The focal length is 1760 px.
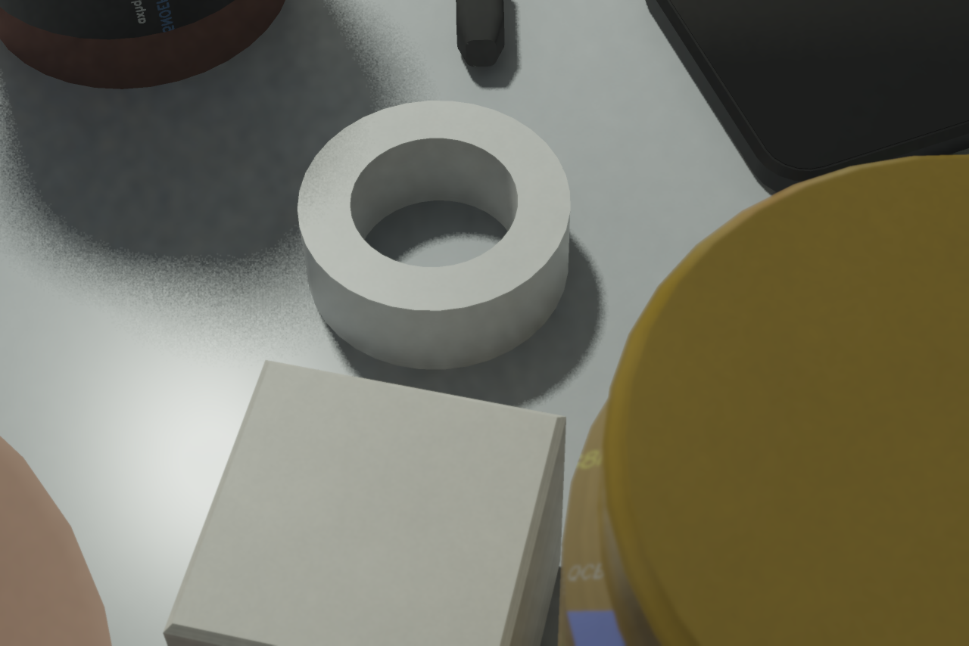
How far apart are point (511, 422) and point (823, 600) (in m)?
0.127

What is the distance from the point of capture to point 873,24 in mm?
376

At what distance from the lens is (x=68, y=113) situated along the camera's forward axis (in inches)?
14.78

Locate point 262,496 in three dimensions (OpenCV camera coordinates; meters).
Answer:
(-0.033, 0.026, 0.263)

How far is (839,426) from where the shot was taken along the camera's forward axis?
0.155 metres

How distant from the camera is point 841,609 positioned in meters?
0.145

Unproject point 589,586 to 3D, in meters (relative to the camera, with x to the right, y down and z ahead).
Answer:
(0.010, 0.025, 0.166)

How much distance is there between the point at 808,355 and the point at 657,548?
0.97 inches

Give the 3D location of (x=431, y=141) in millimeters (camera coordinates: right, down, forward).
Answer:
(-10, -36, 345)

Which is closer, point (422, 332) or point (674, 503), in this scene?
point (674, 503)

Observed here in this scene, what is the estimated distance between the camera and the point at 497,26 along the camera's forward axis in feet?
1.225

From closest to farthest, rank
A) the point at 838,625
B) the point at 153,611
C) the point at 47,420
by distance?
the point at 838,625 → the point at 153,611 → the point at 47,420

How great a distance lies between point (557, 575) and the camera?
30.9 centimetres

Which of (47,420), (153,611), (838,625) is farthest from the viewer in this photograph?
(47,420)

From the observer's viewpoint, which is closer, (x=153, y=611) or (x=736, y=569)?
(x=736, y=569)

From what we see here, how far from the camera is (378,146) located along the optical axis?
0.343m

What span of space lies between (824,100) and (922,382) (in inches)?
8.41

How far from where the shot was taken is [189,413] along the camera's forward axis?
0.330 metres

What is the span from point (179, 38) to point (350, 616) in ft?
0.538

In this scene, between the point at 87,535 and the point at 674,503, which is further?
the point at 87,535

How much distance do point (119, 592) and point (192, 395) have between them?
0.042 metres

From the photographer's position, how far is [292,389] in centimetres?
27.4

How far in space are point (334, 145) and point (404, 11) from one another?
0.061m
